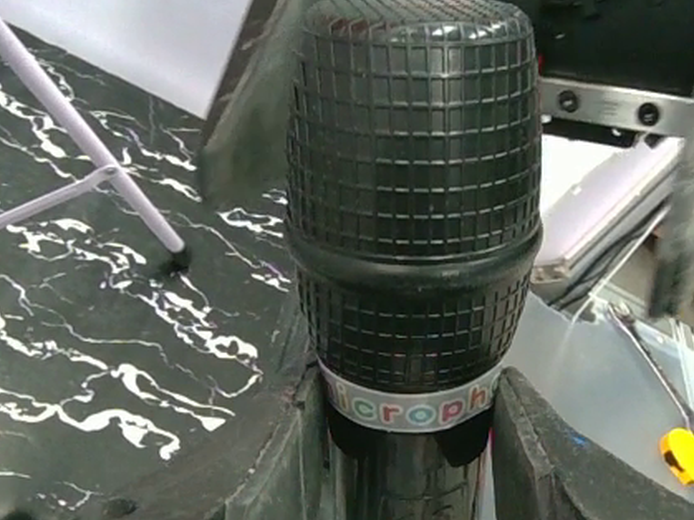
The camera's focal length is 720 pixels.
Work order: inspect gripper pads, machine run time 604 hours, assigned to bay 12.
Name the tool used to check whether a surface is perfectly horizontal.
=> A spirit level
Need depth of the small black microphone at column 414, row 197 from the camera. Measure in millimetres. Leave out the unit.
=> 105
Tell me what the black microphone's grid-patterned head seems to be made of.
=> It seems to be made of black plastic.
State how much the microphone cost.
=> I can't tell what the microphone cost from the photo.
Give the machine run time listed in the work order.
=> 604 hours
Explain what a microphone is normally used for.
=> A microphone is normally used to pick up sound so it can be amplified or recorded.
